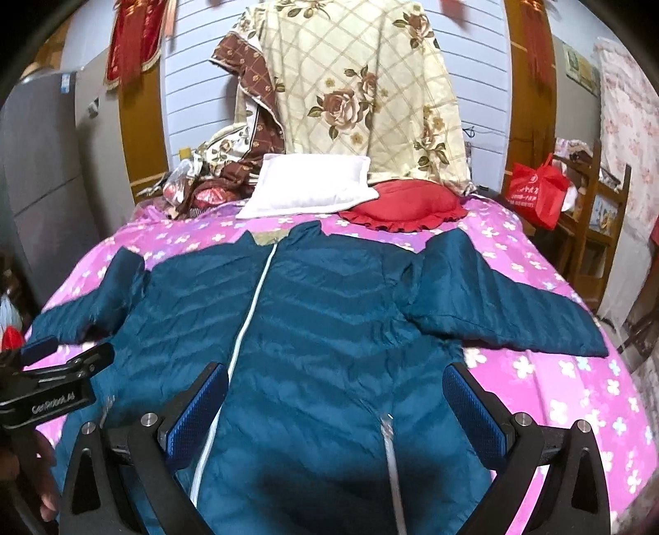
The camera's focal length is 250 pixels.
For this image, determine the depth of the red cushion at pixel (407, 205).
67.2 cm
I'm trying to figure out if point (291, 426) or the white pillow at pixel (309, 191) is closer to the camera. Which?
point (291, 426)
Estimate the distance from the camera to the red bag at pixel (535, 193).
80.9 cm
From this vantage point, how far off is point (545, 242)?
81.4 cm
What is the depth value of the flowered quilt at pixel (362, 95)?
77.1 cm
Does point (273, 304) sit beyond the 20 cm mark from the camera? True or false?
true
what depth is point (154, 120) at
85.9 cm
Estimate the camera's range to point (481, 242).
59.1 cm
